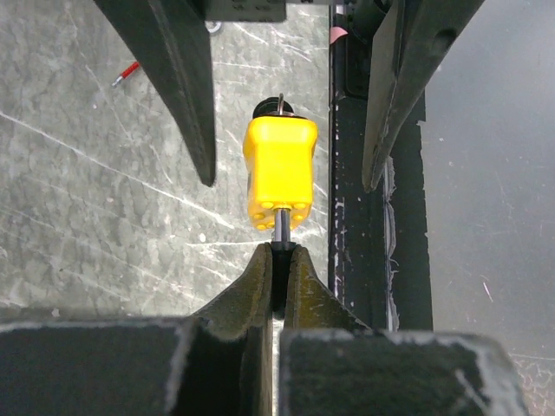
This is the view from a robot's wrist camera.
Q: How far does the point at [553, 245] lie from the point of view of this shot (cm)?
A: 47.5
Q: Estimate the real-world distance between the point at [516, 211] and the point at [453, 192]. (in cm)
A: 10.0
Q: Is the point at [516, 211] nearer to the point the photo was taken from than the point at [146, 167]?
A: nope
